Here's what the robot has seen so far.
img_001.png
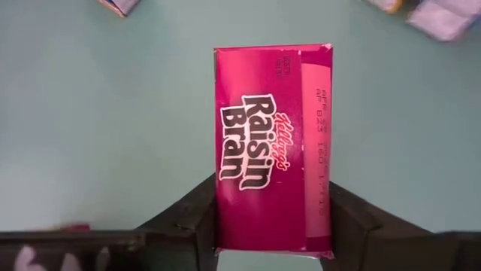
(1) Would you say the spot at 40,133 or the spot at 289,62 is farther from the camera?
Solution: The spot at 40,133, by depth.
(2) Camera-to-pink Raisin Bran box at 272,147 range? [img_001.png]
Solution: Depth: 0.075 m.
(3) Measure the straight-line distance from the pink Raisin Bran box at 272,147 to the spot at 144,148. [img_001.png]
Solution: Roughly 0.193 m.
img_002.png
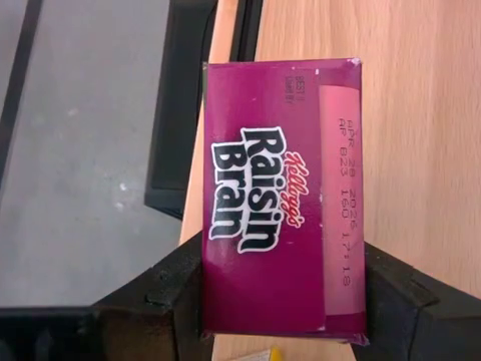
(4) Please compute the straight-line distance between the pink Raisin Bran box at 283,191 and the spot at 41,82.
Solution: Somewhere around 1.581 m.
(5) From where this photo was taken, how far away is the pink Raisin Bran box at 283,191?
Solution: 0.078 m or so.
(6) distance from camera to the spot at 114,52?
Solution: Roughly 1.308 m from the viewpoint.
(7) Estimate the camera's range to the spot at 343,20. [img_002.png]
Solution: About 0.219 m.
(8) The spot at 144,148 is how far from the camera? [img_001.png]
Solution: Around 0.238 m.
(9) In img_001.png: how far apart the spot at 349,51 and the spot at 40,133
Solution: That's roughly 0.327 m.
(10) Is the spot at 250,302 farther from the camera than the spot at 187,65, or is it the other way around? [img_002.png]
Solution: The spot at 187,65 sits farther back.
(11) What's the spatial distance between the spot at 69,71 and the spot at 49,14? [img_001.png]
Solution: That's roughly 0.083 m.
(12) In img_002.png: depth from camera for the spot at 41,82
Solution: Around 1.353 m.
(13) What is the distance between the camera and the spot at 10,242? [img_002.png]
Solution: The camera is 1.266 m from the spot at 10,242.
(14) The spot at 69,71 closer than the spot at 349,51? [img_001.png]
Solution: no
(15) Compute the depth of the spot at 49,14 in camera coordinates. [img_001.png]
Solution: Its depth is about 0.284 m.
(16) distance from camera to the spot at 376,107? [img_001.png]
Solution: Maybe 0.217 m.
